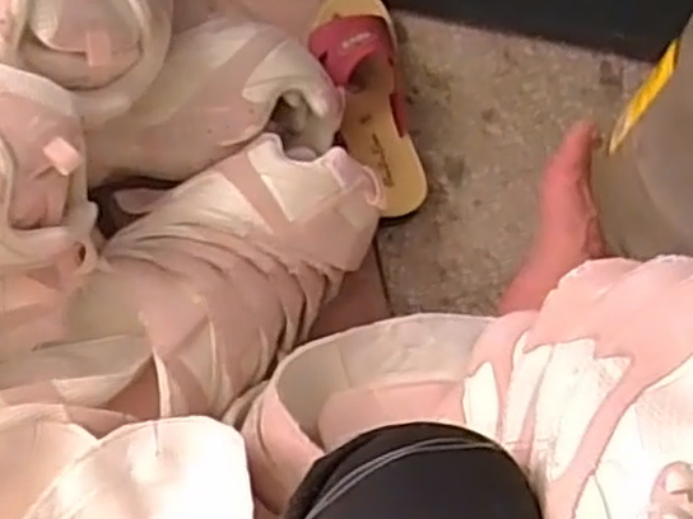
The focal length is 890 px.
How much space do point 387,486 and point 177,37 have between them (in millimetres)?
438

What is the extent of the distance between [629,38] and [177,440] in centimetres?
56.1

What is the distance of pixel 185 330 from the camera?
61.0cm

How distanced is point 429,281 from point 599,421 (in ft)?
1.313

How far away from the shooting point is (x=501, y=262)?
31.42 inches

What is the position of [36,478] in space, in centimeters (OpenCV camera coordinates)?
(-20.2, 14.3, 56.7)

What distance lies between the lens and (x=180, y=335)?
60.8 cm

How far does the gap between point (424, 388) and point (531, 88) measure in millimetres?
330

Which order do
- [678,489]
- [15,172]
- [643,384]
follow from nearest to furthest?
[678,489] → [643,384] → [15,172]

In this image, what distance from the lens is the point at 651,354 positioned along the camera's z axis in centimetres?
40.0

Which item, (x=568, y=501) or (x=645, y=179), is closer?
(x=568, y=501)

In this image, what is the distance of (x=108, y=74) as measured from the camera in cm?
63.6

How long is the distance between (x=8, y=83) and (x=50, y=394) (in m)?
0.207

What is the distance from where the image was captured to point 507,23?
0.847 metres

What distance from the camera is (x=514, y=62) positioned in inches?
33.72

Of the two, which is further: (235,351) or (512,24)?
(512,24)

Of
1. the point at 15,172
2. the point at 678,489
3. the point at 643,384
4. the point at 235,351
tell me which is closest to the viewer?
the point at 678,489

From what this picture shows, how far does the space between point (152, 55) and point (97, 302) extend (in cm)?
18.8

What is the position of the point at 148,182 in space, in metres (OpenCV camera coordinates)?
(-0.167, -0.065, 0.748)

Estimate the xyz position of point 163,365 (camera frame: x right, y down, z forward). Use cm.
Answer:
(-12.4, 7.2, 59.9)

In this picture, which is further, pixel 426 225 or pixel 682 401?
pixel 426 225

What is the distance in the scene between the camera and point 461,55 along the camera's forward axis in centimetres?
86.2

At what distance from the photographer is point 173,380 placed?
602 millimetres
